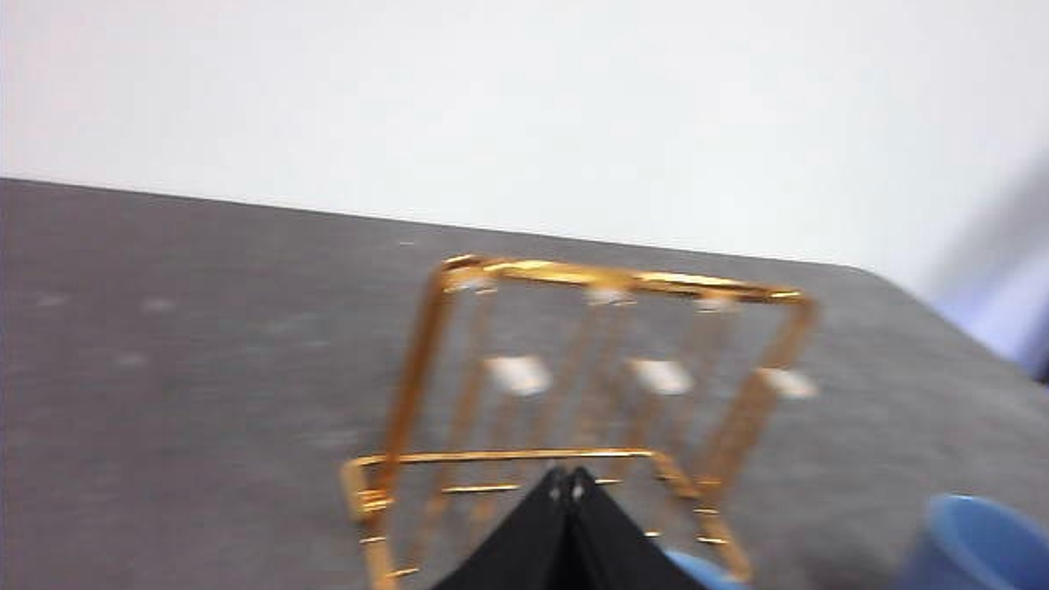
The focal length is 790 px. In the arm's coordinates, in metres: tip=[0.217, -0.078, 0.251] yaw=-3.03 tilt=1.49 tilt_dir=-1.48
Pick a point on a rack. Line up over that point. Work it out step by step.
Rack: at (623, 281)
Spot straight below the gripper: below the image
Offset right in the image ≈ 0.043 m
Offset up in the image ≈ 0.251 m
Image right, in the arm's axes = (cos(yaw), sin(yaw)) = (cos(-3.03), sin(-3.03)) = (-0.994, -0.111)
Image up, in the arm's axes = (-sin(yaw), cos(yaw)) = (0.111, -0.994)
Move = offset right × image right + offset up × image up = 0.043 × (-0.994, -0.111) + 0.251 × (0.111, -0.994) = (-0.015, -0.254) m
Target = tip + move = (0.217, -0.078) + (-0.015, -0.254) = (0.202, -0.332) m
Distance to move = √((-0.015)² + (-0.254)²) = 0.254 m
Lined up before moving (within 0.02 m)? 0.254 ≥ 0.02, so no
